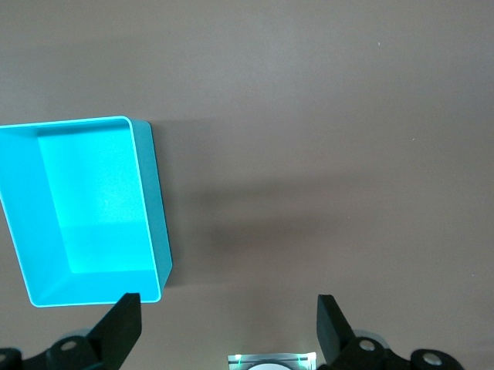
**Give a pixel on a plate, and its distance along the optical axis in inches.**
I don't see any plate in this image.

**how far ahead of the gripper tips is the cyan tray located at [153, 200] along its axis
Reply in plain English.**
Still 14.2 inches.

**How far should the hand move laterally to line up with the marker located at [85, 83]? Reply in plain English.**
I can't see the marker here.

